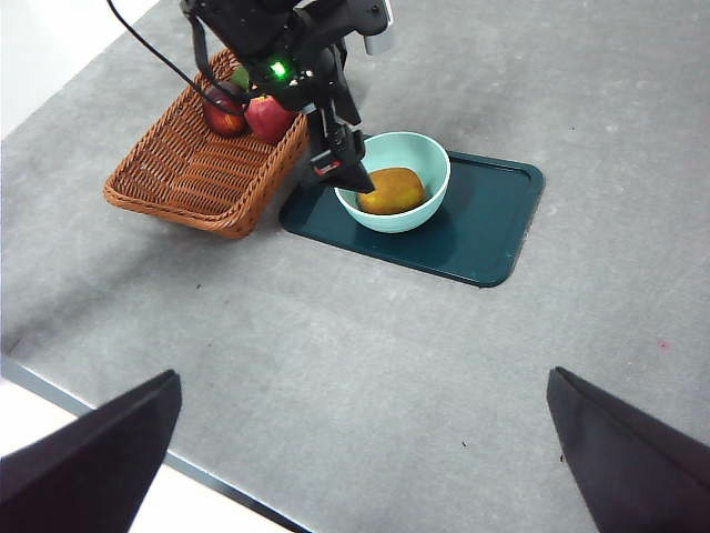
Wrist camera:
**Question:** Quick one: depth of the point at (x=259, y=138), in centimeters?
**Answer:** Looks like 64.1 cm.

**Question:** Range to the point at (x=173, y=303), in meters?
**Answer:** It's 0.540 m away.

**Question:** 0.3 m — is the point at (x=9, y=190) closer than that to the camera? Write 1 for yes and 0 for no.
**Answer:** 0

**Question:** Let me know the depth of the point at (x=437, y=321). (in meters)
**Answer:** Looks like 0.472 m.

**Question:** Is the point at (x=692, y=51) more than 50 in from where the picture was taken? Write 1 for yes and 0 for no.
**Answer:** 0

